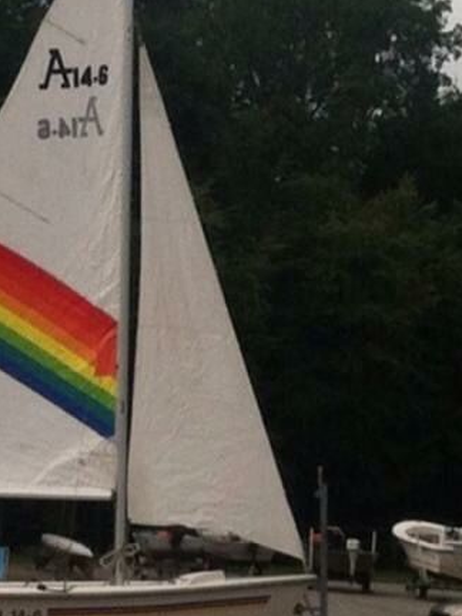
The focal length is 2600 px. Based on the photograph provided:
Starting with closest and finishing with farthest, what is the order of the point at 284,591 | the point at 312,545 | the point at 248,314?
the point at 284,591 → the point at 312,545 → the point at 248,314

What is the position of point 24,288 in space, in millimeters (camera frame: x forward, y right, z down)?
(20427, -1619, -150)

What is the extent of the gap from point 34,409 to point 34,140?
216 centimetres

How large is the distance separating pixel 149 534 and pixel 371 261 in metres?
36.9

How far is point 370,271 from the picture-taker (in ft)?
224

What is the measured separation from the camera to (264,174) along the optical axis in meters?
72.6

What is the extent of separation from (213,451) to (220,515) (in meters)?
0.50

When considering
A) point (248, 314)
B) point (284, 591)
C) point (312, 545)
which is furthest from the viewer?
point (248, 314)

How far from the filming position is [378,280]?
68113 millimetres

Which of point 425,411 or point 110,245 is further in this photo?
point 425,411

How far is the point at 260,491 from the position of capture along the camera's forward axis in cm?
1989

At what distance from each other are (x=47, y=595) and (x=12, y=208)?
3320 millimetres

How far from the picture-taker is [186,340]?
20.4 meters

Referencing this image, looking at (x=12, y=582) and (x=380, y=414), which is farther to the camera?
(x=380, y=414)

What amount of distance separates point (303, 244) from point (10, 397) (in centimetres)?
4911

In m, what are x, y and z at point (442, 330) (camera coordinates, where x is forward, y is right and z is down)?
(71.62, 5.79, 0.60)

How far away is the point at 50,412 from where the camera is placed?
20221 mm

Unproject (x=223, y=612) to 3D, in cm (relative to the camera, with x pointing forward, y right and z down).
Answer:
(1917, -6, 223)

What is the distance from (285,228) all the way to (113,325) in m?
49.1

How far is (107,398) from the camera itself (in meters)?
20.1

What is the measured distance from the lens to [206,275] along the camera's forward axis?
20.6 metres

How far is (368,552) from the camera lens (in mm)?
50107

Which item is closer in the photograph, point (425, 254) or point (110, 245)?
point (110, 245)
